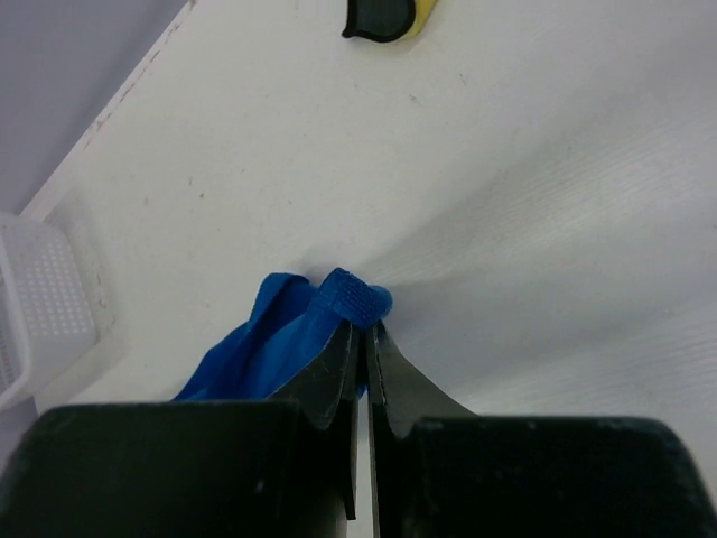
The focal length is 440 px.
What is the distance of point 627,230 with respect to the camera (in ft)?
0.926

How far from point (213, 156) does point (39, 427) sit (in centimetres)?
49.6

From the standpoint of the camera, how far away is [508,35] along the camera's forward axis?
31.4 centimetres

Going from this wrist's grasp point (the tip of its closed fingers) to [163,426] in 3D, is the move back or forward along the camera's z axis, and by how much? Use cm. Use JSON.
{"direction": "back", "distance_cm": 11.7}

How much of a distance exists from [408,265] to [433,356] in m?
0.078

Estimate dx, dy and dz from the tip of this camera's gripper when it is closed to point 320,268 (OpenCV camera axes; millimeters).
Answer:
(-42, -25, 265)

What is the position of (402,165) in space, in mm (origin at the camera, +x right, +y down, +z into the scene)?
(29, -91, 364)

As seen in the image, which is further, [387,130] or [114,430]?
[387,130]

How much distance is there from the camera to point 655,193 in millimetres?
273

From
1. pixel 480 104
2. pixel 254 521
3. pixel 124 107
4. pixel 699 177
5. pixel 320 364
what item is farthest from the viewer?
pixel 124 107

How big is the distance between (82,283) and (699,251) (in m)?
0.737

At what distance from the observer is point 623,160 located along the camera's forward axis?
28.1 cm

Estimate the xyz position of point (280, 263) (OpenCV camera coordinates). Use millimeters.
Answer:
(-87, -12, 442)

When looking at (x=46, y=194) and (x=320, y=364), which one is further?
(x=46, y=194)

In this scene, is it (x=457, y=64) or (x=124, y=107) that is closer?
(x=457, y=64)

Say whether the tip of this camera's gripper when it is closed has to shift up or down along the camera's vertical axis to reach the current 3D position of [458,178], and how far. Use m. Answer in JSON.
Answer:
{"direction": "up", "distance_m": 0.093}

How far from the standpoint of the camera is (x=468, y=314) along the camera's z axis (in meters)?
0.341

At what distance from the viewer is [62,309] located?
0.593 meters

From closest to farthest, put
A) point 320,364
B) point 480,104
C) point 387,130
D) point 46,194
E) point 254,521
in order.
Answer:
point 254,521 < point 320,364 < point 480,104 < point 387,130 < point 46,194

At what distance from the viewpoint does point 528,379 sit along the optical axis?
32.0 centimetres

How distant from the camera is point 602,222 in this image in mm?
290

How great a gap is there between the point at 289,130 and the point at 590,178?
272 mm

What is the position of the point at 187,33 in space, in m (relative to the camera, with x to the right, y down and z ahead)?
(-0.205, -0.276, 0.496)

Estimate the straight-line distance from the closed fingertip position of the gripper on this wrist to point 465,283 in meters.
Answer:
0.207

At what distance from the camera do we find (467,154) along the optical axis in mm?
335

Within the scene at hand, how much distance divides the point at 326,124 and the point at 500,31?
6.43 inches

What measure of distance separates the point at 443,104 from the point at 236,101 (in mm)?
234
